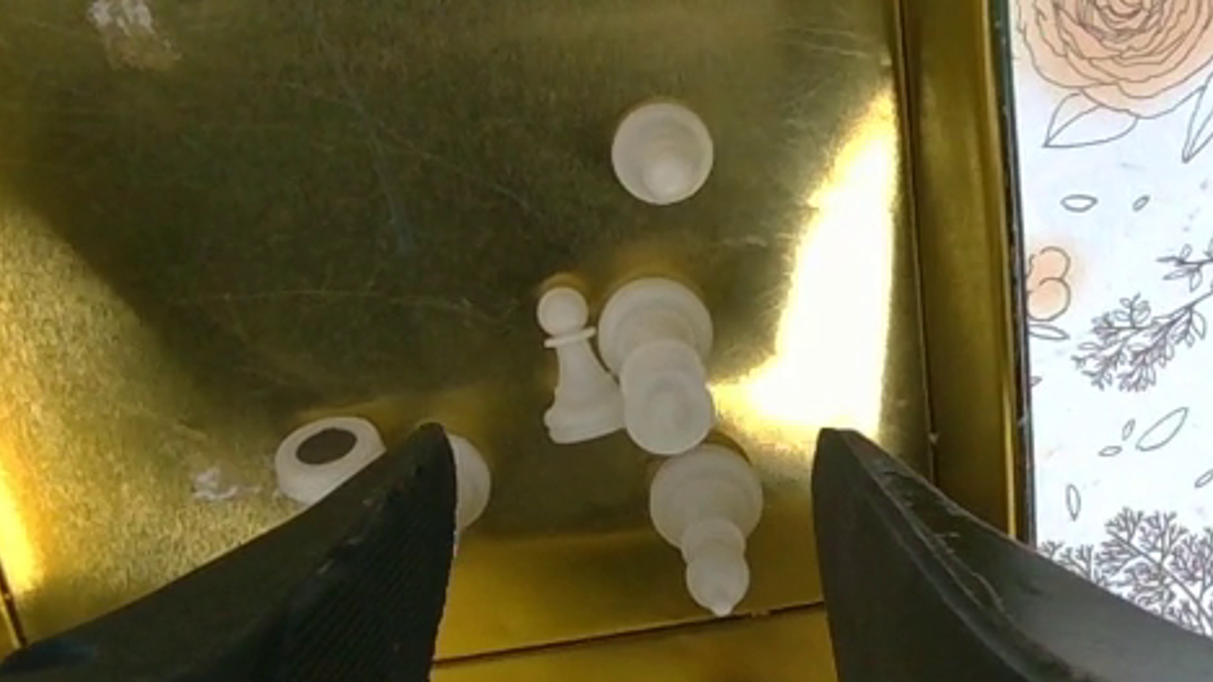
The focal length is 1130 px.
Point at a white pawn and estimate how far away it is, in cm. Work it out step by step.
Location: (581, 416)
Edges: (575, 292), (586, 440)
Size in pixels = sqrt((586 - 575)**2 + (440 - 292)**2) = 148 px
True size ~ 2.4 cm
Distance = focal length * true size / size in pixels = 1130 * 2.4 / 148 = 18.3 cm
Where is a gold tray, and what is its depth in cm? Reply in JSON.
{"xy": [125, 9], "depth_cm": 17.1}
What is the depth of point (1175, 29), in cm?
18.4
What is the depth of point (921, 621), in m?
0.091
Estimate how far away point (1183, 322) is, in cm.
20.0
